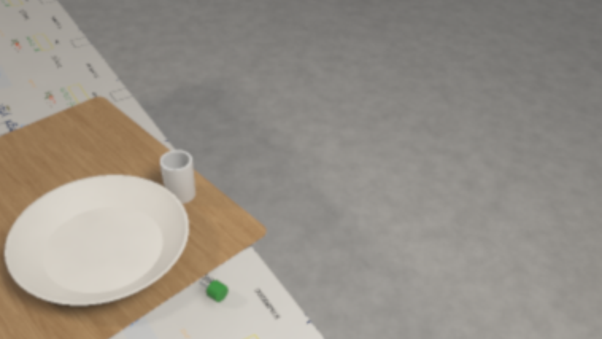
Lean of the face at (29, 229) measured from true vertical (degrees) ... 52°
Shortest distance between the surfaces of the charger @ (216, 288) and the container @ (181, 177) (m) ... 0.185 m
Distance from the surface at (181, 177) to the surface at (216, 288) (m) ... 0.221 m
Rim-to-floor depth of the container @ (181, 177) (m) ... 0.072 m
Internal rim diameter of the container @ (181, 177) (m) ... 0.045 m
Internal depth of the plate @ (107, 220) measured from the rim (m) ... 0.032 m
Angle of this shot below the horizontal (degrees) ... 41°
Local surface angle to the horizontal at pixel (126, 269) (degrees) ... 0°
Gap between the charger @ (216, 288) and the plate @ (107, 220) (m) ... 0.046 m
